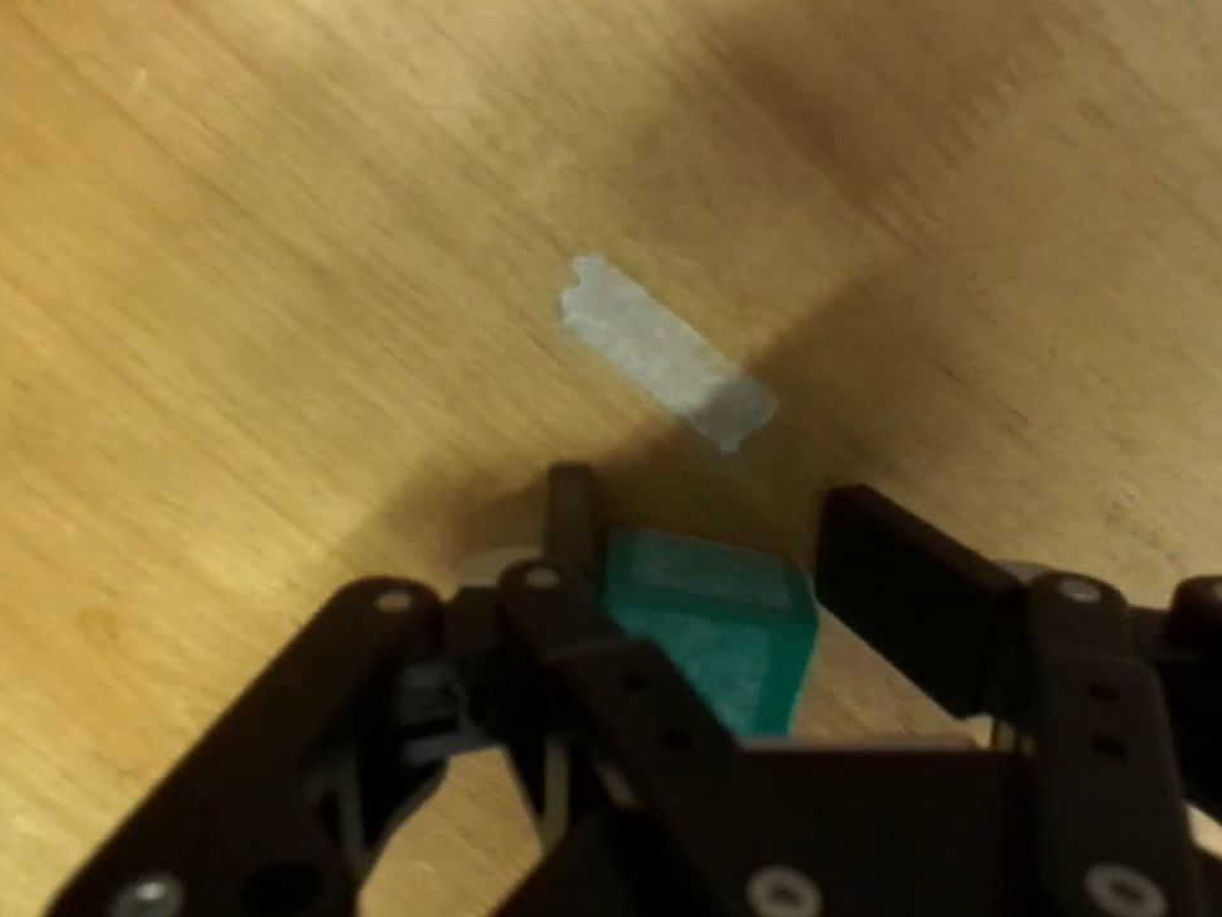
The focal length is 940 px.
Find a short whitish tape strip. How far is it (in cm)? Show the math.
Position in the image: (612, 315)
Edge pixels: (577, 285), (754, 430)
Apparent size = √((754 - 577)² + (430 - 285)²) = 229 px
Real size ≈ 3.8 cm
Depth = focal length × real size / apparent size = 940 × 3.8 / 229 = 15.6 cm
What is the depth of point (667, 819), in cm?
7.4
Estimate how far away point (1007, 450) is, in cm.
15.5
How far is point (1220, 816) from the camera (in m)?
0.11
